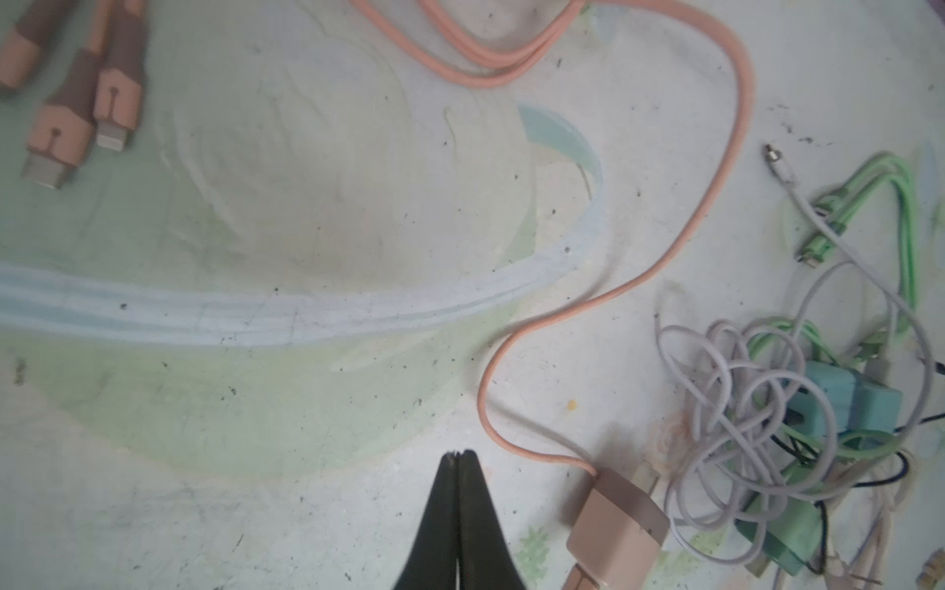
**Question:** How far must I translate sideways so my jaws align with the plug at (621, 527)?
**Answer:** My estimate is 3.2 inches to the right.

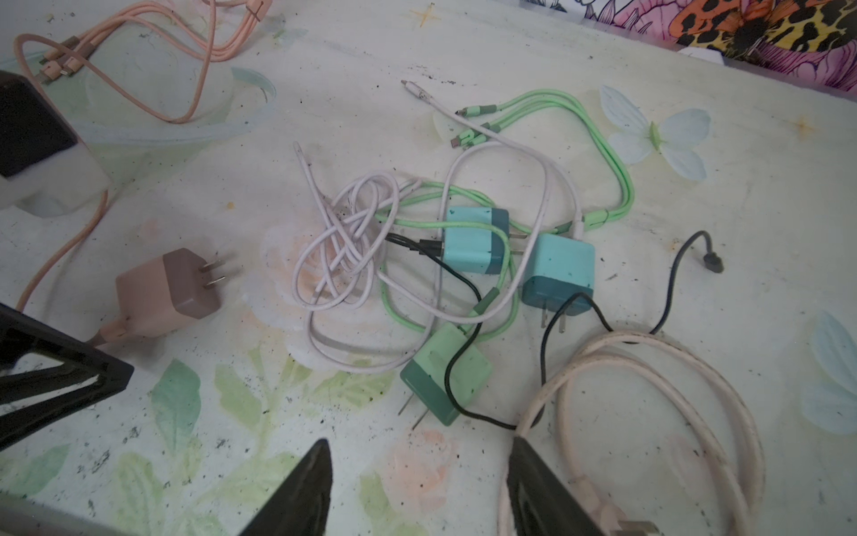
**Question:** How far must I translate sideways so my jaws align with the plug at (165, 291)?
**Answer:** My estimate is 6.3 inches to the left.

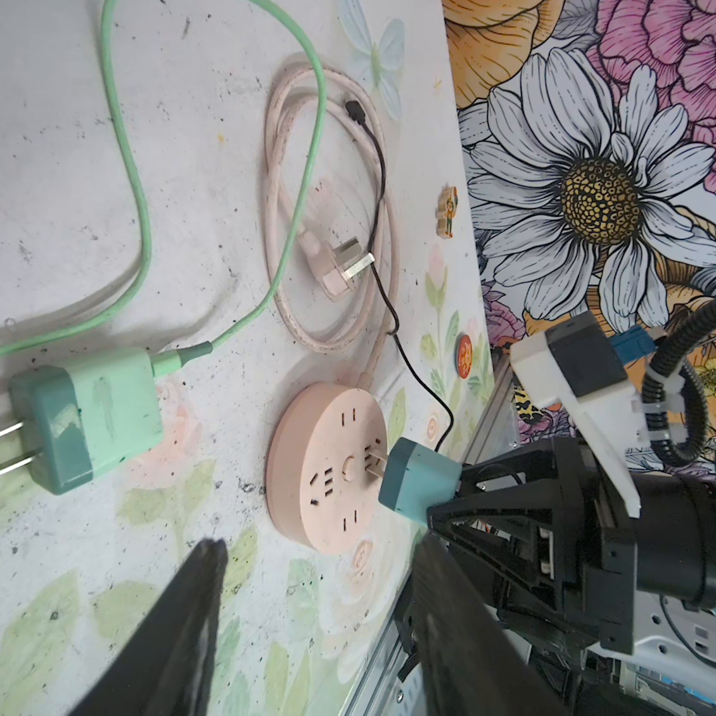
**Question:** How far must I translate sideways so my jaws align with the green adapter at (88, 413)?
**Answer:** My estimate is 3.3 inches to the left.

